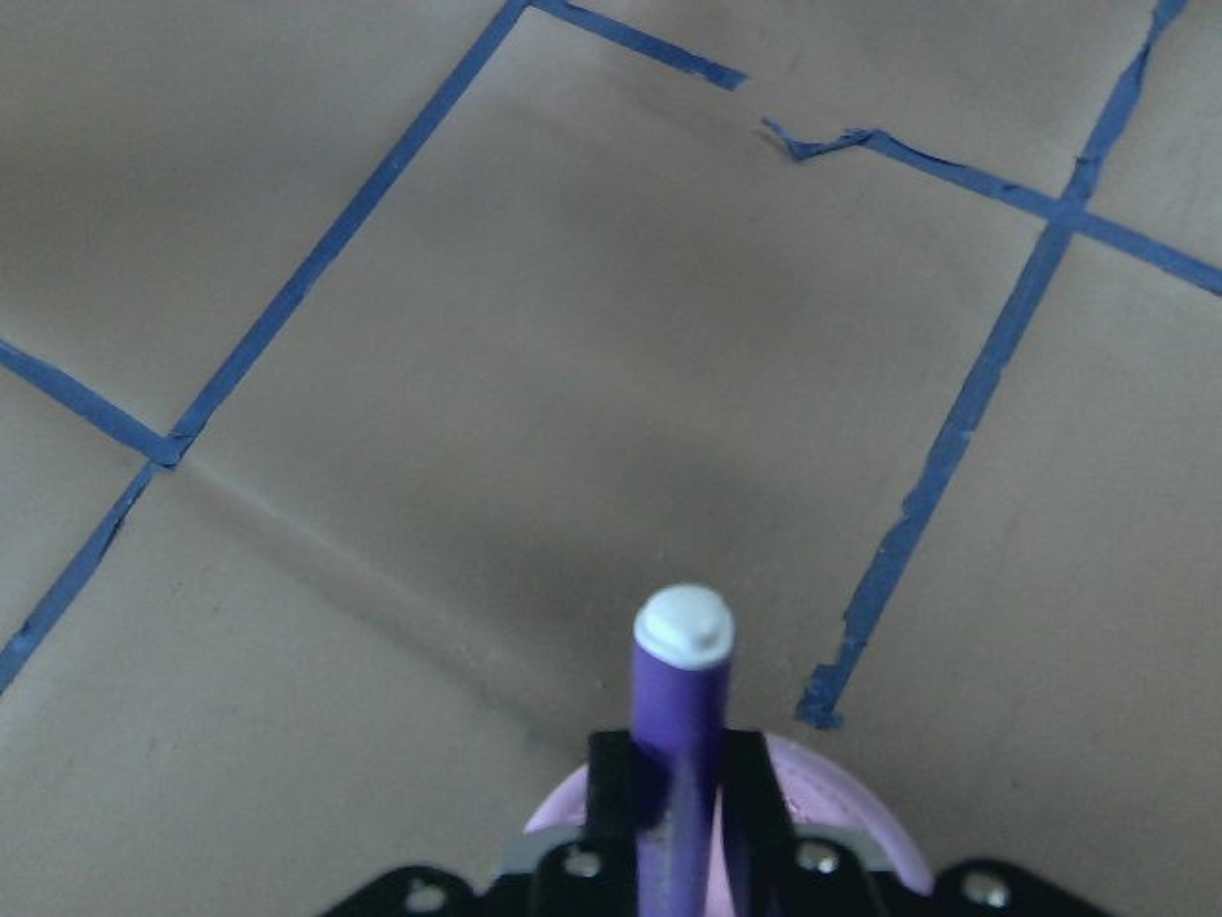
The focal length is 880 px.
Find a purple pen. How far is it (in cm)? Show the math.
Pixel: (684, 625)
Endpoints: (641, 750), (719, 752)
Apparent size = sqrt((719 - 641)^2 + (752 - 750)^2) = 78 px
True size: about 1.3 cm
Depth = focal length * true size / apparent size = 880 * 1.3 / 78 = 14.7 cm
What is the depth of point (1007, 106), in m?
0.34
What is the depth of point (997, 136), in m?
0.34
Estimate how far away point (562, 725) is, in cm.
27.9
